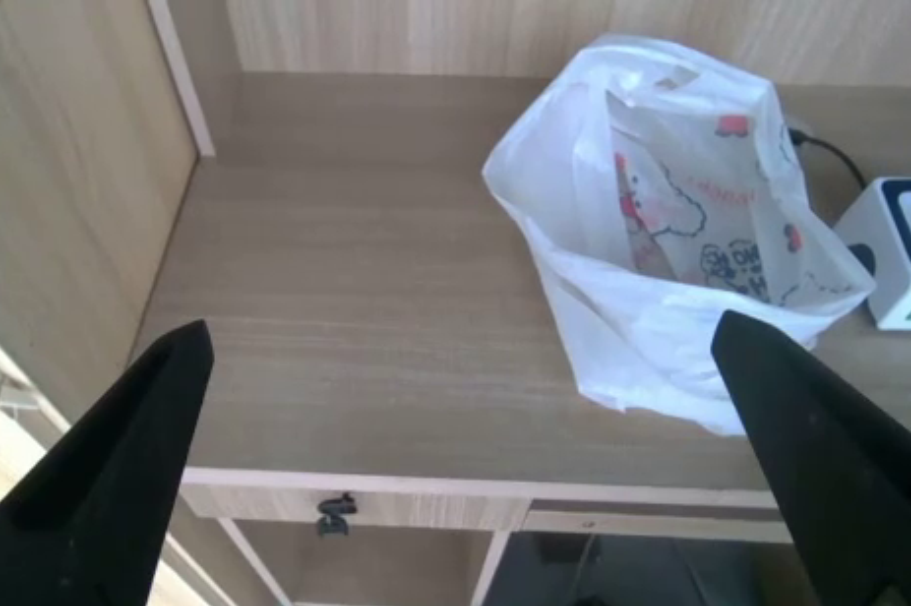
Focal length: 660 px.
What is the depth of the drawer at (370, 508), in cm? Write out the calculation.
Actual size ≈ 27.1 cm
Opposite edges: (187, 500), (523, 515)
Size in the image = √((523 − 187)² + (515 − 500)²) = 336 px
Distance = focal length × actual size ÷ size in the image = 660 × 27.1 ÷ 336 = 53.2 cm
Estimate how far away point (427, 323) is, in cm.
51.1
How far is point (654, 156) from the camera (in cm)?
58.7
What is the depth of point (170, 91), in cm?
54.8
